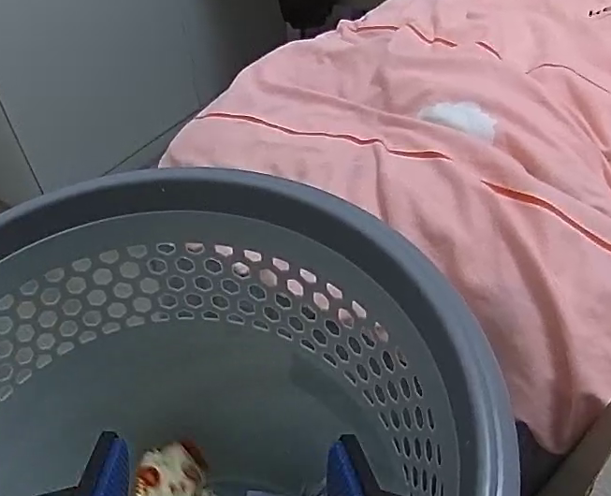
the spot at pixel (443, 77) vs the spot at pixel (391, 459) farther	the spot at pixel (443, 77)
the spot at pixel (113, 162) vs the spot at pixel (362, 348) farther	the spot at pixel (113, 162)
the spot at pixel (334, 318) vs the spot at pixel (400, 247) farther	the spot at pixel (334, 318)
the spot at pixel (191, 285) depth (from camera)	29 centimeters
